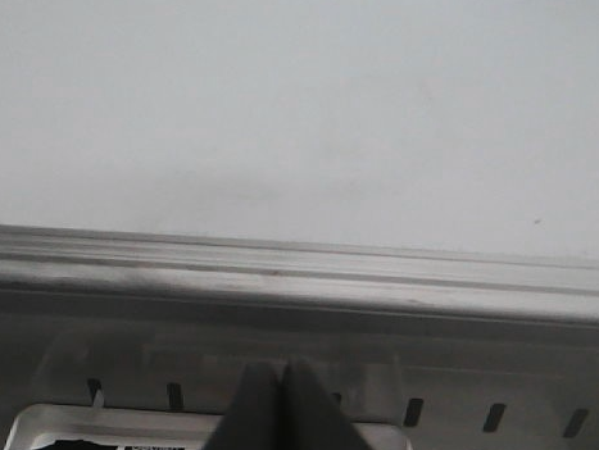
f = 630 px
Query: Which of pixel (276, 437) and pixel (495, 127) is at the front, depth-wise?
Result: pixel (276, 437)
Query: Which of pixel (268, 427) and pixel (216, 48) is at the front, depth-wise?
Result: pixel (268, 427)
Query: Which of pixel (440, 219) and pixel (51, 410) is at the front, depth-wise?
Result: pixel (440, 219)
Query: What's the z-distance of pixel (336, 99) from the camera?
Result: about 20.5 centimetres
